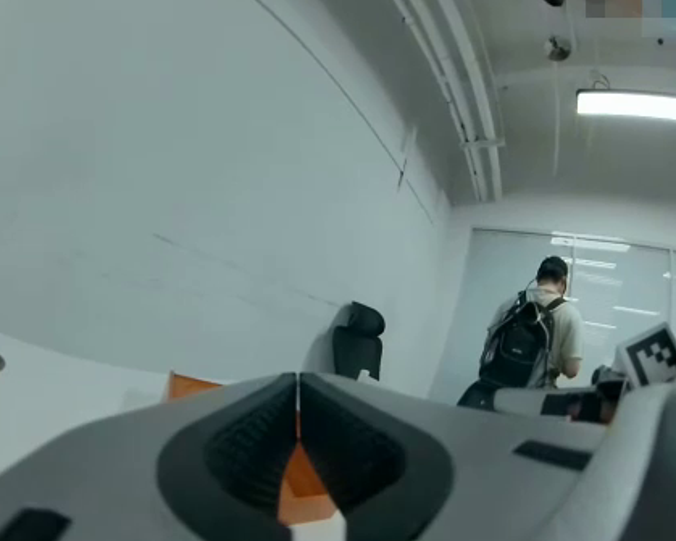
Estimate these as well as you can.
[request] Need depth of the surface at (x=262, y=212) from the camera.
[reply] 88.6 cm from the camera.
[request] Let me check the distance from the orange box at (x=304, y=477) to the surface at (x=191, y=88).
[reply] About 105.9 cm apart.
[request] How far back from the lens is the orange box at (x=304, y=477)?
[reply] Its depth is about 32.8 cm.
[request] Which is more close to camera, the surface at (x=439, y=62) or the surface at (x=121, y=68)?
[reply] The surface at (x=121, y=68) is nearer.
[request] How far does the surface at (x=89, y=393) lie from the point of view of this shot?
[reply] 26.7 cm or so.
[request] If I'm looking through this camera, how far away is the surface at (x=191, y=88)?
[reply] Depth: 58.4 cm.
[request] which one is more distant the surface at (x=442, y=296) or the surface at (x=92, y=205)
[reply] Farther: the surface at (x=442, y=296)
